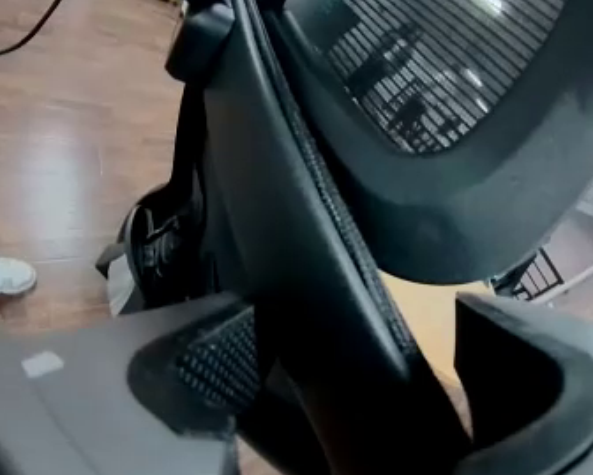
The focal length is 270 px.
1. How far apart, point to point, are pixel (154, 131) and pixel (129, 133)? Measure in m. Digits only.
0.15
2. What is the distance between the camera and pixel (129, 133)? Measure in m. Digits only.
1.24
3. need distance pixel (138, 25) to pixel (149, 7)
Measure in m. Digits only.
0.32
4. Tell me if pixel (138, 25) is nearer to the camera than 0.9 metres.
no
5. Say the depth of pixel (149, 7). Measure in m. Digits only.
1.53
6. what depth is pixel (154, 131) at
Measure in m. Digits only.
1.35
